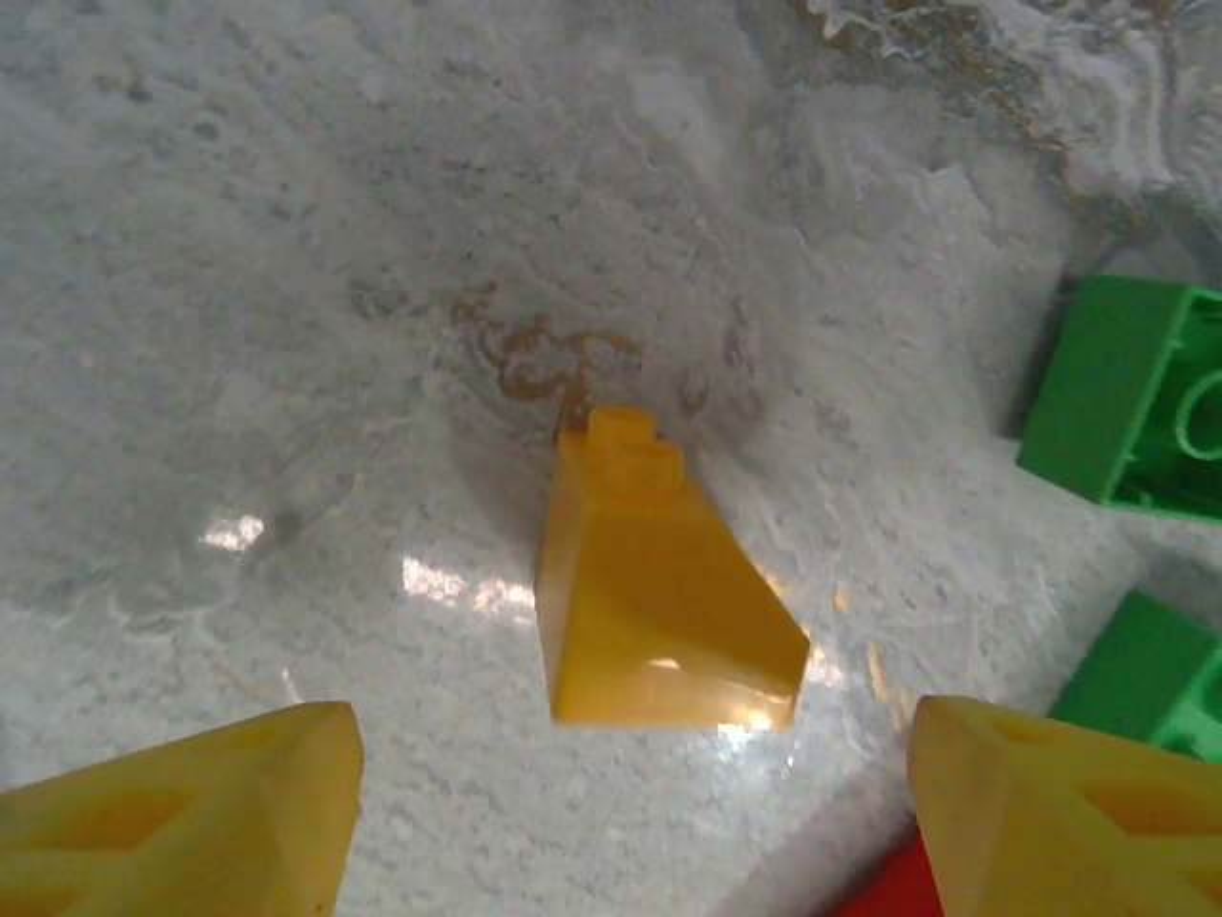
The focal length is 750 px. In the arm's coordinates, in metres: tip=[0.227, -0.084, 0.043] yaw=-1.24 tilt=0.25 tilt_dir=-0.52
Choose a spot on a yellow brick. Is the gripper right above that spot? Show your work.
Yellow brick: at (659, 612)
Where the gripper would land: (630, 741)
Offset right in the image ~ 0.003 m
Offset up in the image ~ 0.018 m
Image right, in the arm's axes = (cos(yaw), sin(yaw)) = (cos(-1.24), sin(-1.24)) = (0.325, -0.946)
Image up, in the arm's axes = (-sin(yaw), cos(yaw)) = (0.946, 0.325)
Move = offset right * image right + offset up * image up = 0.003 * (0.325, -0.946) + 0.018 * (0.946, 0.325) = (0.018, 0.003) m
Target = tip + move = (0.227, -0.084) + (0.018, 0.003) = (0.245, -0.081) m
Distance to move = sqrt(0.018**2 + 0.003**2) = 0.018 m
Lined up (within 0.02 m)? 0.018 < 0.02, so yes
